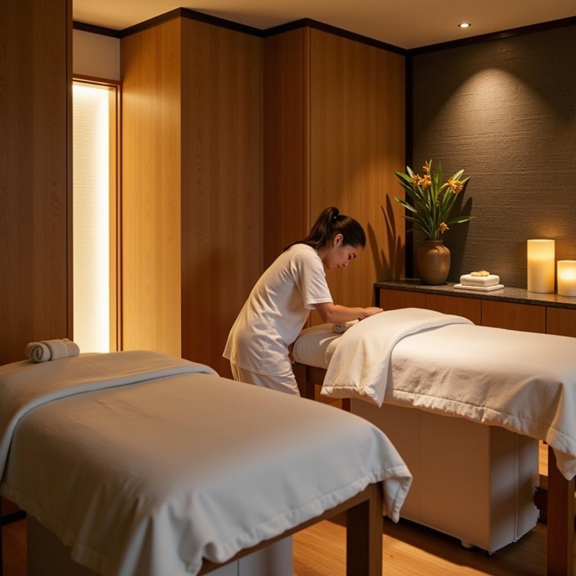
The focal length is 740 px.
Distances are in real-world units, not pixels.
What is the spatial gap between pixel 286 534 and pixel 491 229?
3455mm

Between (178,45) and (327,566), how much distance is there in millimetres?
2861

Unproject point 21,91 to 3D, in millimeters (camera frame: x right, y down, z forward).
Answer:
(-1069, -787, 2949)

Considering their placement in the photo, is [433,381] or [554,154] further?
[554,154]

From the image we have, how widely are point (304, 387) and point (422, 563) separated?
3.00ft

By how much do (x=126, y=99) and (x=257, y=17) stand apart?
0.95 meters

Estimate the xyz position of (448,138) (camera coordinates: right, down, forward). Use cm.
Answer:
(106, -99, 487)

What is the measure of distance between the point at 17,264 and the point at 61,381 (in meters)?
1.01

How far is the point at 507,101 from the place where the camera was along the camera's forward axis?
4559mm

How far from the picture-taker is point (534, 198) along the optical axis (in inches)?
177

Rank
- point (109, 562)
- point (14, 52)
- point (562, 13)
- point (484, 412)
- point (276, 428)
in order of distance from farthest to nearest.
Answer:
point (562, 13)
point (14, 52)
point (484, 412)
point (276, 428)
point (109, 562)

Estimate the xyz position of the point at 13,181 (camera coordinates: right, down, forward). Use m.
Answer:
(-1.10, -0.43, 2.95)

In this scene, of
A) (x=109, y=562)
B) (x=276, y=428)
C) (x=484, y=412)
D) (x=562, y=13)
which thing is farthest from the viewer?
(x=562, y=13)

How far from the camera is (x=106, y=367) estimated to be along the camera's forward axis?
90.5 inches

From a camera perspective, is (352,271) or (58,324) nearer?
(58,324)

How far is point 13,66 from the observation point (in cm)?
292

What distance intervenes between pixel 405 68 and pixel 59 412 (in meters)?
3.88

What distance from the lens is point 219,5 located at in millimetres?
4012

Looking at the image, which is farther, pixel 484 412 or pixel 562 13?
pixel 562 13

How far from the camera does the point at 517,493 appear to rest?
2.73m

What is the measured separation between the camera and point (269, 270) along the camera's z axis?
10.8 feet

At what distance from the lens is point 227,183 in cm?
438

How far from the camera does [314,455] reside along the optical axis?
1693 mm
